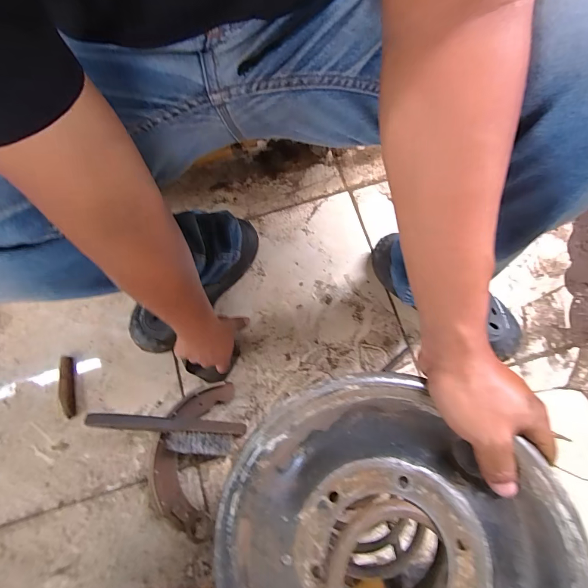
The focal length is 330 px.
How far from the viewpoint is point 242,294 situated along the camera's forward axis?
0.623 m

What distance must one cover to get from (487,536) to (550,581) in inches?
1.80

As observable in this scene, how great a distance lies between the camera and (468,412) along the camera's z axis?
0.230 metres

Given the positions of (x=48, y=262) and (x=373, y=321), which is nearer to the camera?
(x=48, y=262)

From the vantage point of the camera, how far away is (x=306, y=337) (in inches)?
23.60

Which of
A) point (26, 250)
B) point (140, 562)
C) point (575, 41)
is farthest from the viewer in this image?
point (140, 562)

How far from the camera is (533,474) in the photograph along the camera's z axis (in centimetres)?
23.9

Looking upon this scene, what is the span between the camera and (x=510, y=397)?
22.7 centimetres

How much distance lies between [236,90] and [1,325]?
62.8 centimetres

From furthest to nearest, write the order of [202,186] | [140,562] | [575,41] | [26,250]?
[202,186] → [140,562] → [26,250] → [575,41]

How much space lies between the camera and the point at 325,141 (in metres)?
0.370

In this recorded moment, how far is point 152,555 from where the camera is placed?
0.517m

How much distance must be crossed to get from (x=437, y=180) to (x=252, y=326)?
1.445 ft

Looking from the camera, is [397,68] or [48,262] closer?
[397,68]

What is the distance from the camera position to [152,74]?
0.284 metres

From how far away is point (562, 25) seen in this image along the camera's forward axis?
192 mm

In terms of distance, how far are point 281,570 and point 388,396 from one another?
0.163 meters

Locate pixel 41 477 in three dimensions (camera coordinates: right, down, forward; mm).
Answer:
(-415, 302, 552)

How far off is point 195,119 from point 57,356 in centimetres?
51.5

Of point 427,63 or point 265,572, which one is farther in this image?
point 265,572

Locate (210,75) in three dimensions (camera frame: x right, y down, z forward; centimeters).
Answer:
(-7.4, -19.3, 29.6)

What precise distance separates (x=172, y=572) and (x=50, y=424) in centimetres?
31.2

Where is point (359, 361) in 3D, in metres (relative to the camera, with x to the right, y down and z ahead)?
(0.114, 0.119, 0.587)
